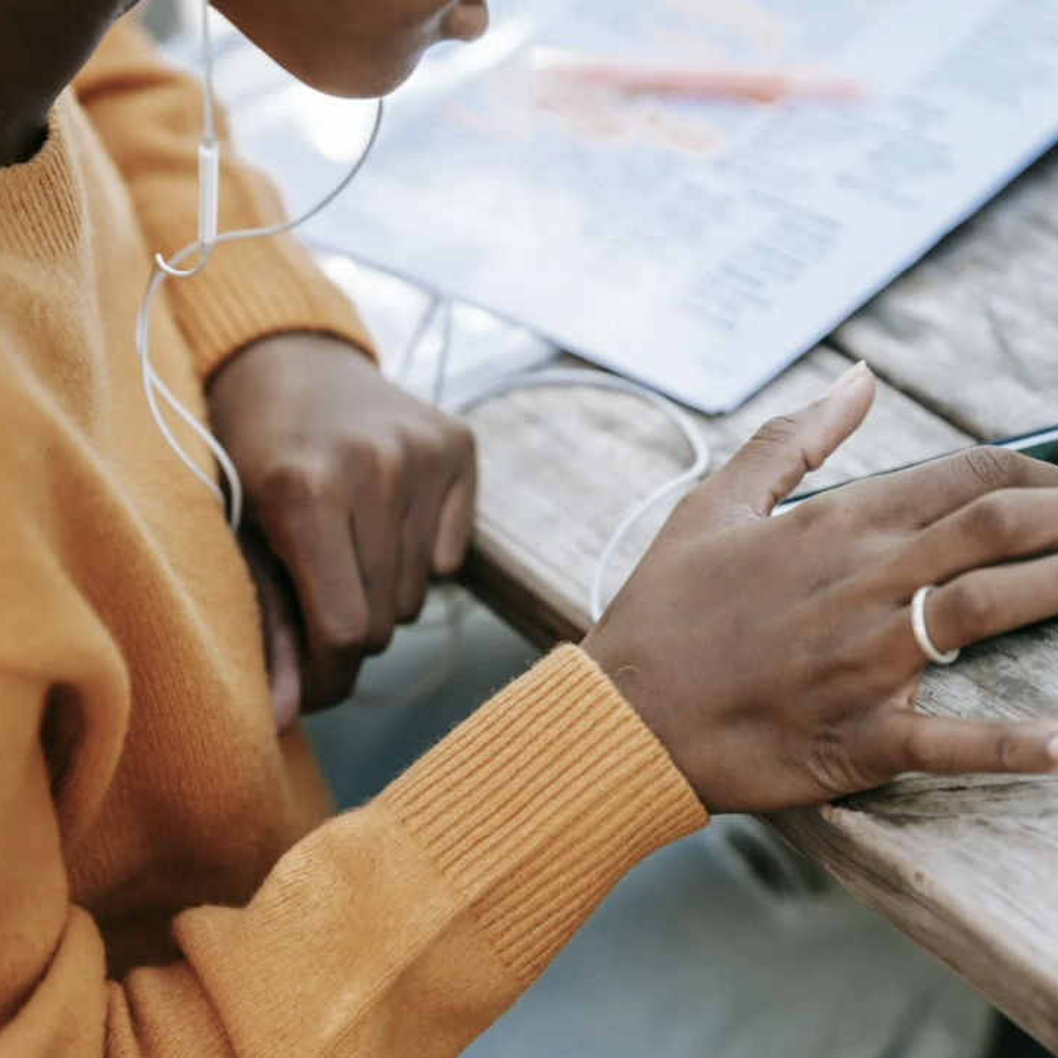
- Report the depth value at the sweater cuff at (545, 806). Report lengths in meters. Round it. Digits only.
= 0.44
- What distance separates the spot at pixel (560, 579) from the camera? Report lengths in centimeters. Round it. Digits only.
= 49
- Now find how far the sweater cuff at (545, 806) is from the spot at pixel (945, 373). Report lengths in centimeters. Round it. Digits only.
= 16
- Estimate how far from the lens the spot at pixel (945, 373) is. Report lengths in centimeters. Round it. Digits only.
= 51
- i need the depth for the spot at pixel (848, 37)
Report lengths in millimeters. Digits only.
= 610
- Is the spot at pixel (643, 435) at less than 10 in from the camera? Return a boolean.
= False
